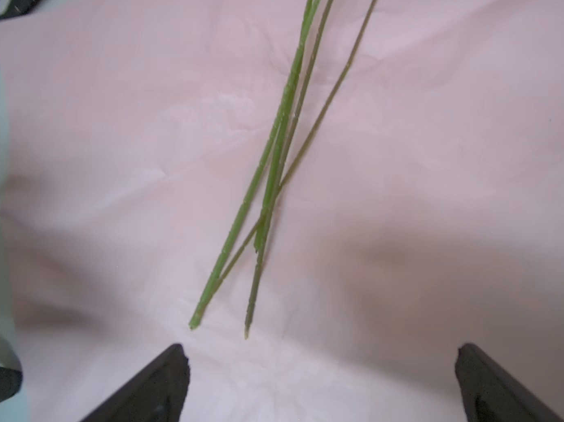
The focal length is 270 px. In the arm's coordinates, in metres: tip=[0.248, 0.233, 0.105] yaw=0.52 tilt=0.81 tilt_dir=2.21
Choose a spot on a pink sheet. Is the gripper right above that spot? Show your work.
Pink sheet: at (494, 202)
Where the gripper would land: (336, 333)
Gap right in the image ≈ 0.112 m
Gap up in the image ≈ 0.079 m
Image right, in the arm's axes = (cos(yaw), sin(yaw)) = (cos(0.52), sin(0.52)) = (0.868, 0.497)
Image up, in the arm's axes = (-sin(yaw), cos(yaw)) = (-0.497, 0.868)
Move = gap right × image right + gap up × image up = 0.112 × (0.868, 0.497) + 0.079 × (-0.497, 0.868) = (0.058, 0.124) m
Target = tip + move = (0.248, 0.233) + (0.058, 0.124) = (0.306, 0.357) m
Length of the move = √(0.058² + 0.124²) = 0.137 m
Lined up (within 0.02 m)? 0.137 ≥ 0.02, so no
